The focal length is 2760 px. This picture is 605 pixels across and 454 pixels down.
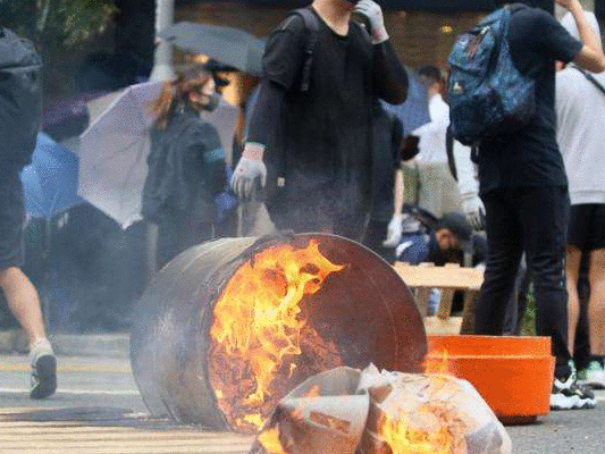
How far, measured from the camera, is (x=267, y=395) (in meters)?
8.54

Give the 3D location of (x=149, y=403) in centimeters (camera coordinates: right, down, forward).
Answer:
(-49, 56, 877)

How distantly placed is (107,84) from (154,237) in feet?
9.11

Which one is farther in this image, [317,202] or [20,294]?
[20,294]

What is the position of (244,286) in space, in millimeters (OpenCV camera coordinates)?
(-176, 181, 8394)

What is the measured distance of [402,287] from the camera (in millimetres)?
8838

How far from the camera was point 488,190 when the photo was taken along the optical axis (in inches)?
485

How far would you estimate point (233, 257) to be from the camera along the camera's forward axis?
8.19 metres

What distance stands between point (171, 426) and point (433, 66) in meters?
18.3

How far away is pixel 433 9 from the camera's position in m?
29.6

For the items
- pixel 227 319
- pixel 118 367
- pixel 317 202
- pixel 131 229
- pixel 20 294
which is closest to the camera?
pixel 227 319

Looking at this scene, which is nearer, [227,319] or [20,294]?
[227,319]

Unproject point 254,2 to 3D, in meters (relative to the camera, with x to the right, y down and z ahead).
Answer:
(-0.50, -2.37, 29.15)

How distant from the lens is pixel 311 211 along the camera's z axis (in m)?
11.0

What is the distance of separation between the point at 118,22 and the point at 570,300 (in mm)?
15059

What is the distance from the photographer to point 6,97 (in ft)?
43.8

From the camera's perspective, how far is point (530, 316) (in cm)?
1887

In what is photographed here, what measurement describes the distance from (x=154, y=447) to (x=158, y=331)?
135cm

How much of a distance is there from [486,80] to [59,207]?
8974 mm

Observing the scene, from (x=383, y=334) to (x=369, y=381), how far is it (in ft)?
5.88

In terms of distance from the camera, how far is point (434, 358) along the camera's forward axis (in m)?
10.1

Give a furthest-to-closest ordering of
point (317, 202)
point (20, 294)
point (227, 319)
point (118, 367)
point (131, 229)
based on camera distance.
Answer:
1. point (131, 229)
2. point (118, 367)
3. point (20, 294)
4. point (317, 202)
5. point (227, 319)
